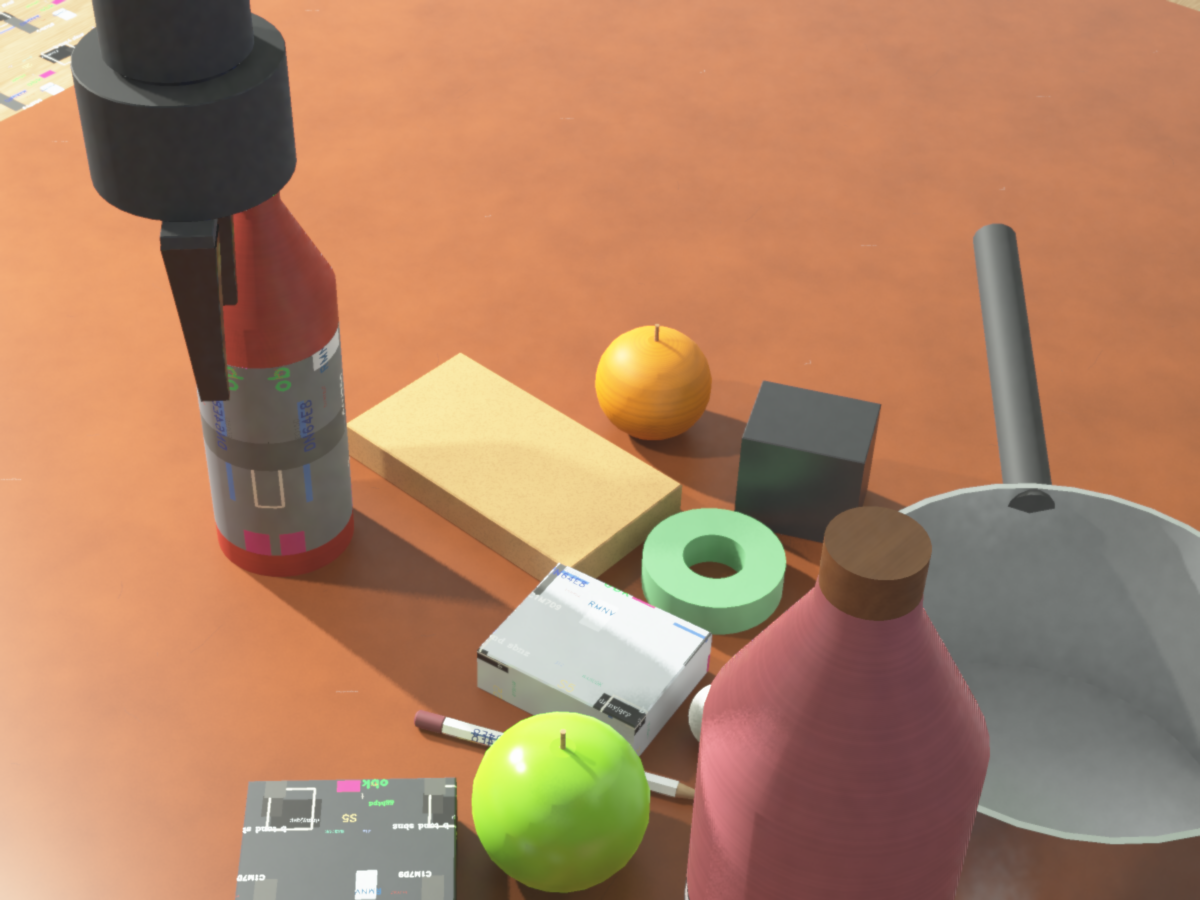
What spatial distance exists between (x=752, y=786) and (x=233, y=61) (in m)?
0.307

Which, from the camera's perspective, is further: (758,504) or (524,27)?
(524,27)

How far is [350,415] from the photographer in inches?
41.16

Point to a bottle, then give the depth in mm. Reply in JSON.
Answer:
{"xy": [280, 406], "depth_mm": 877}

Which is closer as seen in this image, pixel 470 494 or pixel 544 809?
pixel 544 809

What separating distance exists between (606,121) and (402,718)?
0.551 meters

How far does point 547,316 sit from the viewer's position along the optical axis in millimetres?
1121

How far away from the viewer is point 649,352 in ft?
3.292

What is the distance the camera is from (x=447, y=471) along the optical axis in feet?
3.214

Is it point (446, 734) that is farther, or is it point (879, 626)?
point (446, 734)

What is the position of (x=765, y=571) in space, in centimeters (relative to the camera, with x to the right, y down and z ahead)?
(8.2, 6.0, 93.4)

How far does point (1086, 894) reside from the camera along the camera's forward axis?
2.345ft

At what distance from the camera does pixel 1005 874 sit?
717mm

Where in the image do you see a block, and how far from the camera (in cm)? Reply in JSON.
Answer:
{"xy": [804, 459], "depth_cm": 94.6}

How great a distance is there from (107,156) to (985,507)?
0.414 metres

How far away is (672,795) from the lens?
844 mm

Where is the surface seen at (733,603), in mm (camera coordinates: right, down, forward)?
(65, 75, 916)

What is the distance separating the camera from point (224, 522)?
3.078 ft

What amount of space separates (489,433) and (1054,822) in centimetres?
35.5
